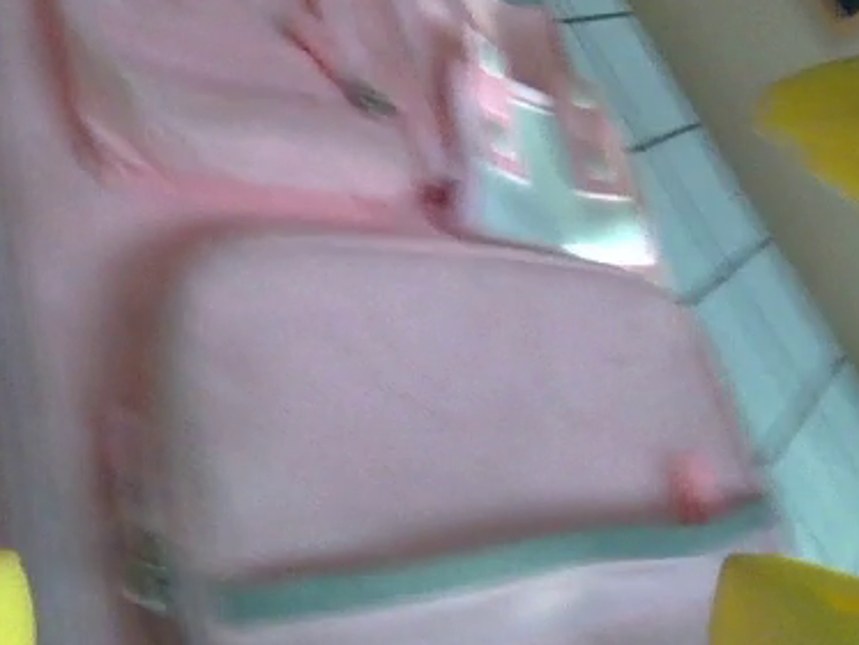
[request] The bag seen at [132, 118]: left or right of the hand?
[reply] left
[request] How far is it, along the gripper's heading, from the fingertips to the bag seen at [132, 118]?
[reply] 14.6 centimeters
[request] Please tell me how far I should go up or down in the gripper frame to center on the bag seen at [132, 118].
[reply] up by 0.6 centimeters
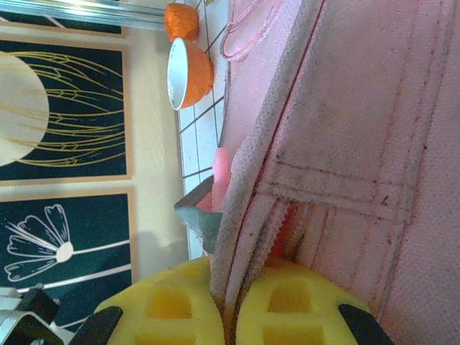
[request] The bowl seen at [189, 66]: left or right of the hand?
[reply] left
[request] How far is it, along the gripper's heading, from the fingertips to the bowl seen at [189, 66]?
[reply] 42.0 centimeters
